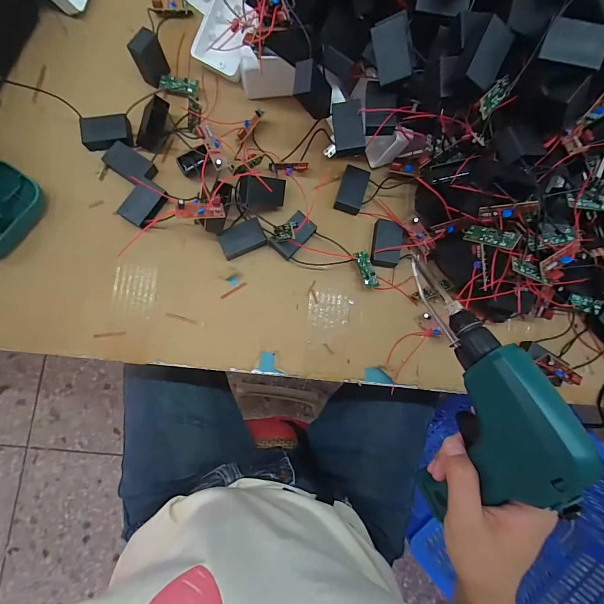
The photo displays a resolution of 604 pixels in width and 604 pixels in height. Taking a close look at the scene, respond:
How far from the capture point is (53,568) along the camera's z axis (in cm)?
97.4

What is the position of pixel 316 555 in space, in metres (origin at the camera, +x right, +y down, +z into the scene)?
(0.011, 0.207, 0.277)

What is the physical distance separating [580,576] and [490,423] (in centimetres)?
128.9

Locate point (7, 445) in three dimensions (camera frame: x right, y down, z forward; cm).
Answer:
(-87.2, 42.4, 99.8)

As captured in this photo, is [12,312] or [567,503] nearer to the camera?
[567,503]

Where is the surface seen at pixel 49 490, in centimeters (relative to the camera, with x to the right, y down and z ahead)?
(-74.1, 55.2, 99.0)

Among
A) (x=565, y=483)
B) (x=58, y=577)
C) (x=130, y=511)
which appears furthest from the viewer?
(x=58, y=577)

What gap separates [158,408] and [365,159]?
0.420 m

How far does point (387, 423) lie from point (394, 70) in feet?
1.437

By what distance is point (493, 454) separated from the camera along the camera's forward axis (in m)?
0.232

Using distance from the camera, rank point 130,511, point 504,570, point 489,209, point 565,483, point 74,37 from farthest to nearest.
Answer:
point 130,511
point 74,37
point 489,209
point 504,570
point 565,483

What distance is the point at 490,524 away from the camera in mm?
236

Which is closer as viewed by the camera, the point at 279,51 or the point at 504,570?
the point at 504,570

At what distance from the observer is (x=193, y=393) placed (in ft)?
1.639

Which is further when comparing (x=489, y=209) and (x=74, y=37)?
(x=74, y=37)

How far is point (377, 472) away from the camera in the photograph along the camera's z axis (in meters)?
0.490

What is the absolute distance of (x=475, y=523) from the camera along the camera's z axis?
0.776 ft

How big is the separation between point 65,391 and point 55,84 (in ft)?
3.085

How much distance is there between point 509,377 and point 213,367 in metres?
0.265

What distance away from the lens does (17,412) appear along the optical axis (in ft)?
3.311

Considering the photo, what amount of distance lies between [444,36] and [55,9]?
442 mm

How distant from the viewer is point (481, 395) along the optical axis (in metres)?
0.233

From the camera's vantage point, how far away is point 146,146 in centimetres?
37.4
